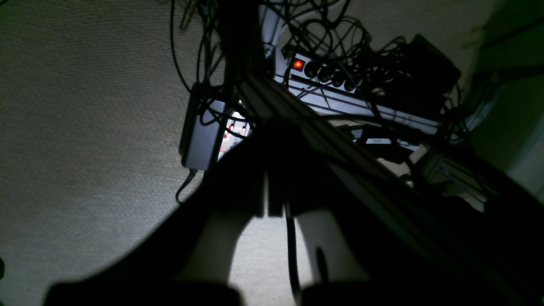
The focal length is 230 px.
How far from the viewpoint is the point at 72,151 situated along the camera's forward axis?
57.5 centimetres

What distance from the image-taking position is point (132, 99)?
557 mm

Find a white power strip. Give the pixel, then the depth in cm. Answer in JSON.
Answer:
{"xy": [323, 85], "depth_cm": 63.1}

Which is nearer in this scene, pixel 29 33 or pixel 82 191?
pixel 29 33

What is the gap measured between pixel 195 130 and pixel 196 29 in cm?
23.4

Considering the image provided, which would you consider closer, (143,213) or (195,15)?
(195,15)

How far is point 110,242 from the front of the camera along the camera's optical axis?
0.730 meters

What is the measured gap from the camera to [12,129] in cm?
51.5

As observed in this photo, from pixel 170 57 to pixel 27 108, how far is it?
33.3 centimetres

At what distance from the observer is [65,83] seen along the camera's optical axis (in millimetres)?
504

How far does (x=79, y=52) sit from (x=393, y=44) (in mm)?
817

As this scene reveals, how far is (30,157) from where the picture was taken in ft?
1.818

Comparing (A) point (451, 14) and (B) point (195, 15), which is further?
(A) point (451, 14)

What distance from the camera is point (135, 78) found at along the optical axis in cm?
53.9

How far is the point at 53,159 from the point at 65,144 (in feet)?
0.176

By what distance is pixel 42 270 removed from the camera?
0.714 m

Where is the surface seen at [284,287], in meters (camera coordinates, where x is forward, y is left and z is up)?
(1.090, -0.036, -0.625)

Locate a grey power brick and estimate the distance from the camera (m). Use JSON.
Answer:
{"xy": [202, 132], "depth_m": 0.594}

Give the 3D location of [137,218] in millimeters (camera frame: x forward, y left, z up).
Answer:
(714, 433, -196)
